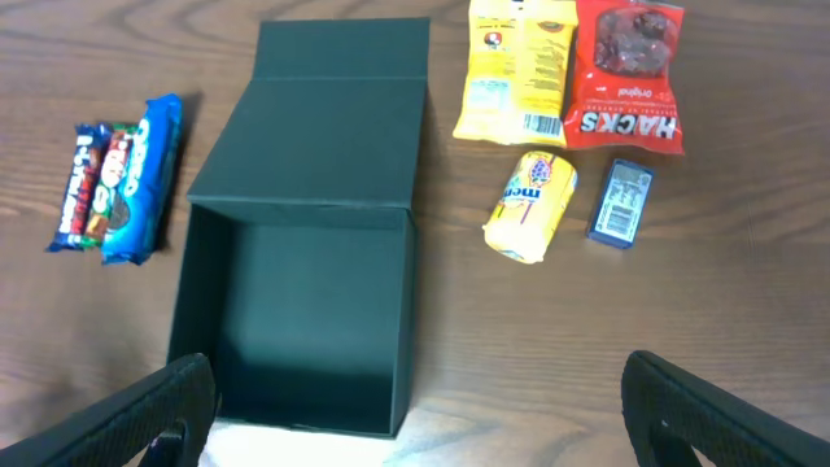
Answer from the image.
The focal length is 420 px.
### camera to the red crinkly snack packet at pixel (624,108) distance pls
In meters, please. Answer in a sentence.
Measured from the camera, the red crinkly snack packet at pixel (624,108) is 0.402 meters away.

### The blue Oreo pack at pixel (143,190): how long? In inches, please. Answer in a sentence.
Measured end to end, the blue Oreo pack at pixel (143,190) is approximately 7.1 inches.

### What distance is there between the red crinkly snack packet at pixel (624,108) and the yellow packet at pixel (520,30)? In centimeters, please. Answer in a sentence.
The direct distance between the red crinkly snack packet at pixel (624,108) and the yellow packet at pixel (520,30) works out to 13.1 centimeters.

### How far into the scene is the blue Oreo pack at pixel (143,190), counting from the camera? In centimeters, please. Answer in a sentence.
From the viewpoint of this photo, the blue Oreo pack at pixel (143,190) is 42.1 centimeters away.

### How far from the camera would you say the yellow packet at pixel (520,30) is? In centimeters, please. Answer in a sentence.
Measured from the camera, the yellow packet at pixel (520,30) is 42.9 centimeters away.

